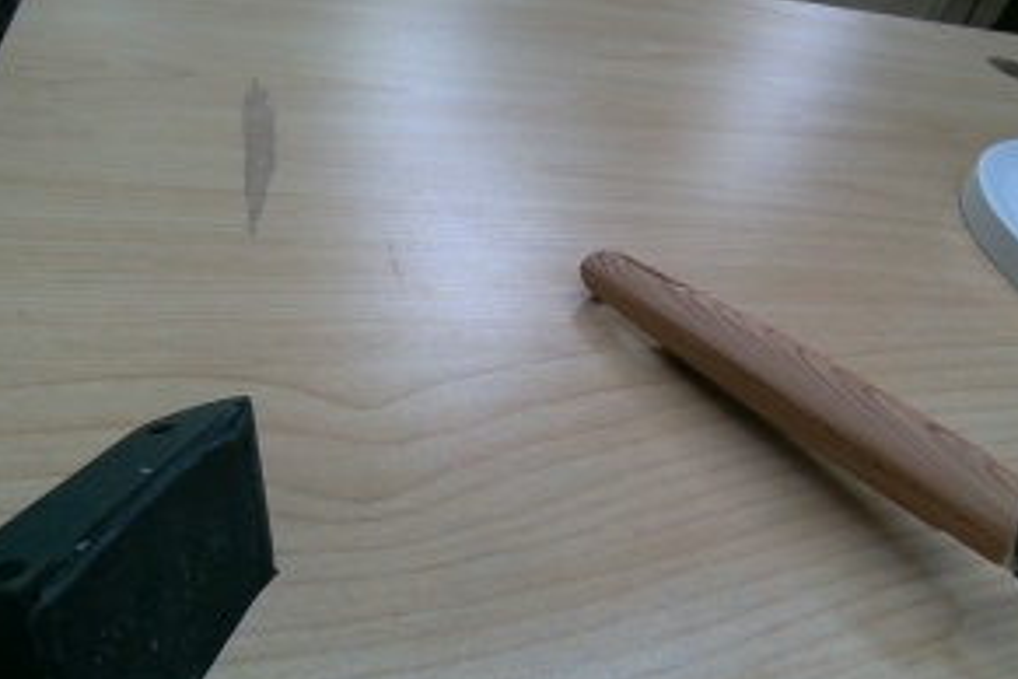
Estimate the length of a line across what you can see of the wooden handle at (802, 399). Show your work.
Actual span ≈ 1.9 cm
Edges: (782, 433), (827, 358)
Span in pixels = √((827 − 782)² + (433 − 358)²) = 87 px
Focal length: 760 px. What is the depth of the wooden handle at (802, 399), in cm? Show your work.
Distance from the camera = focal length × actual span / span in pixels = 760 × 1.9 / 87 = 16.6 cm
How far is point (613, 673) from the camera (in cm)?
12.9
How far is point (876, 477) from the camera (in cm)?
15.7
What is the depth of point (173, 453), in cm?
7.2
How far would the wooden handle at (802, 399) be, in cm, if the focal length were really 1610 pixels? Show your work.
Distance from the camera = focal length × actual span / span in pixels = 1610 × 1.9 / 87 = 35.2 cm
